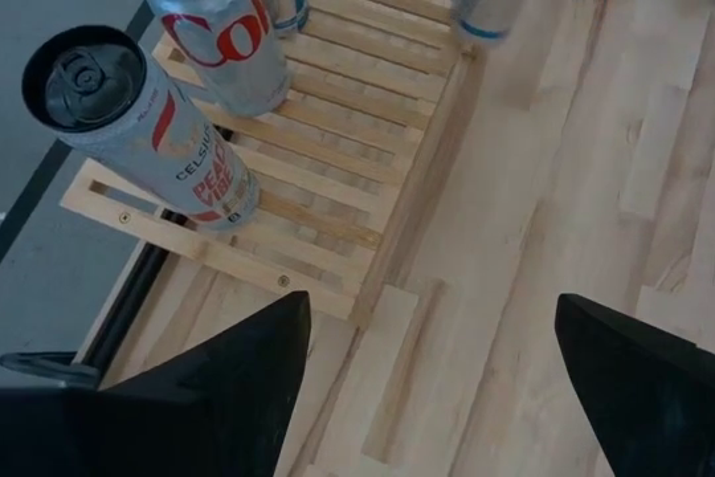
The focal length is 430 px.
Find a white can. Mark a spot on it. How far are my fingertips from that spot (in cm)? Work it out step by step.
Where the fingertips would meet: pixel (445, 318), depth ≈ 11.0 cm
White can: pixel (479, 27), depth ≈ 33.2 cm
Forward = object depth - fingertip depth = 33.2 - 11.0 = 22.2 cm
Right of the fingertips ≈ 4.8 cm
Down from the fingertips ≈ -18.7 cm
Straight-line distance = √(forward² + right² + down²) = √(22.2² + 4.8² + (-18.7)²) = 29.4 cm
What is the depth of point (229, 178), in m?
0.28
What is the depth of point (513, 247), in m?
0.50
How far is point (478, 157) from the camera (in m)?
0.53
